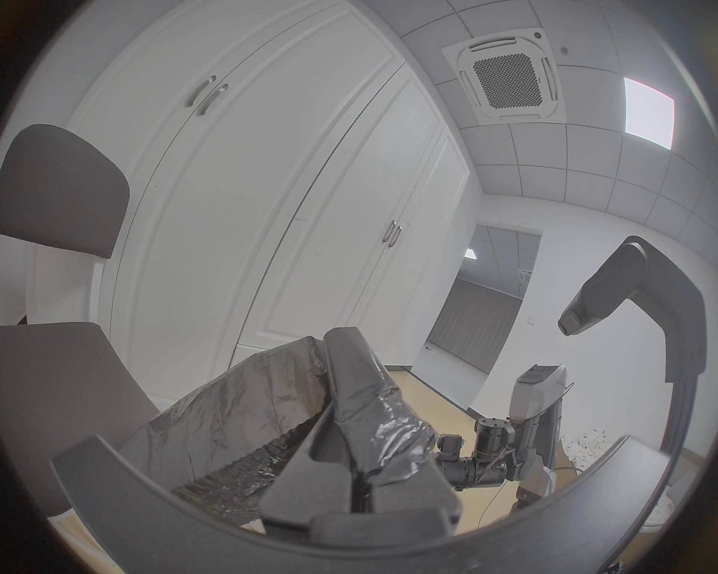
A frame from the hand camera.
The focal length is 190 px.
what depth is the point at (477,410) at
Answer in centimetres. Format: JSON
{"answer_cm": 179.6}

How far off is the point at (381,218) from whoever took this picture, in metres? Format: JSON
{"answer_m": 0.751}

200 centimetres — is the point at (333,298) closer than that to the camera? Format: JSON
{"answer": true}

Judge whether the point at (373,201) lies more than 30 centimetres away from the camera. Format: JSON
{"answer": true}

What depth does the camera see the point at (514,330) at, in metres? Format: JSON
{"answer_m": 1.805}

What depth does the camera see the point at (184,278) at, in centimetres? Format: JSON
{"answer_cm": 41.0}

